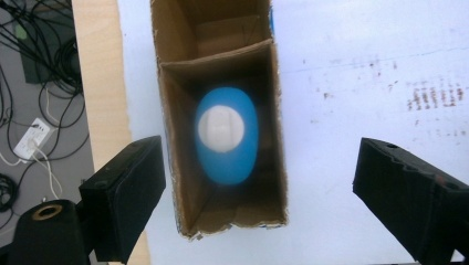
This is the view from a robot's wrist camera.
Operator: Is the white cap near column 220, row 123 positioned nearer to the camera than the cardboard box near column 216, row 45, or farther away from it? Answer with closer or farther.
Robot: closer
Operator: Does the white cap near column 220, row 123 have a width below 81 mm?
Robot: Yep.
Operator: Does the white cap near column 220, row 123 need to move down or up in the image so that it reaches the cardboard box near column 216, row 45?
Robot: up
